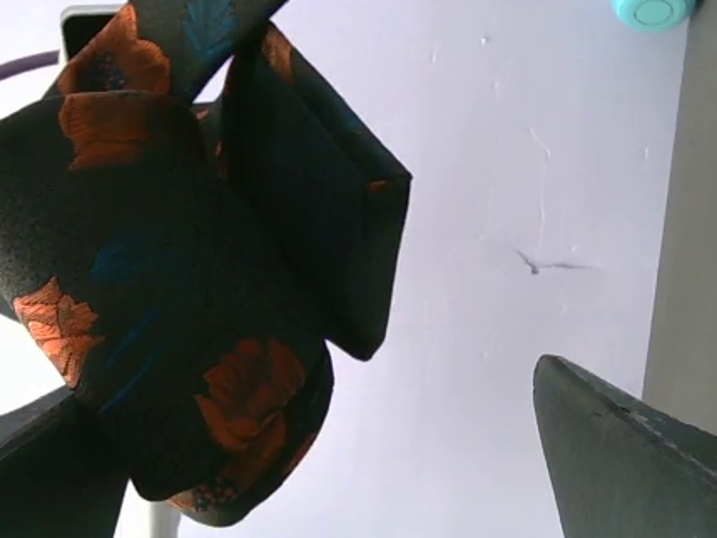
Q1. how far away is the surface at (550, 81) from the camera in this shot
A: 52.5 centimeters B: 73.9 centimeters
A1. B

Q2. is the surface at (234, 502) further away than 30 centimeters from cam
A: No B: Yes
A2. A

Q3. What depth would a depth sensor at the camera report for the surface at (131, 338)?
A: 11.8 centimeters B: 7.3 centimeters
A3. A

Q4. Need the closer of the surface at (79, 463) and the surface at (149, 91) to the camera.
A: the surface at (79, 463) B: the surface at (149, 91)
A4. A

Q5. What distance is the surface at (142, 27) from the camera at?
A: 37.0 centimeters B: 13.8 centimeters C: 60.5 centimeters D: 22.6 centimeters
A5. B

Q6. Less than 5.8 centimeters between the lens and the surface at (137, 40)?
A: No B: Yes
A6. A

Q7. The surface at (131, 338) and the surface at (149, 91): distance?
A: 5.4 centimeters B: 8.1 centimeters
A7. A

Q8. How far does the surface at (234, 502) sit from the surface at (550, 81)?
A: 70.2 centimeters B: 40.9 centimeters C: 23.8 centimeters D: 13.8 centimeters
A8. A

